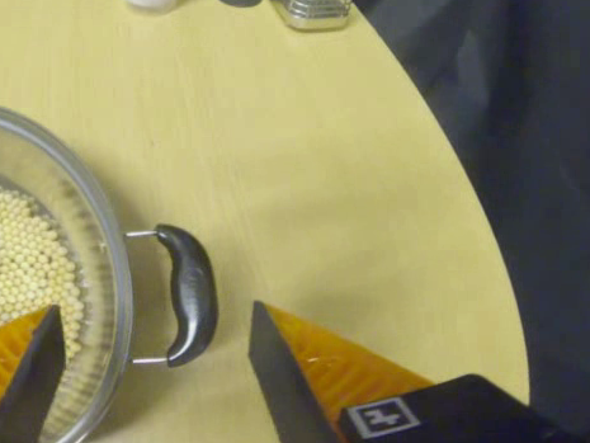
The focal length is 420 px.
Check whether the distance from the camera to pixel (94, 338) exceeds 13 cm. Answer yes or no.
Yes.
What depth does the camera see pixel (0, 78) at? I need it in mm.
Pixel (0, 78) sits about 281 mm away.
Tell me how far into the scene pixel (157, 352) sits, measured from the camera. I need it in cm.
That's 23.8 cm.
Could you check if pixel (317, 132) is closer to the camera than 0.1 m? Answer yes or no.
No.
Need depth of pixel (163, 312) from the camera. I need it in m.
Looks like 0.249 m.
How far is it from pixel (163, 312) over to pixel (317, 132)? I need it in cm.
About 20.5 cm apart.
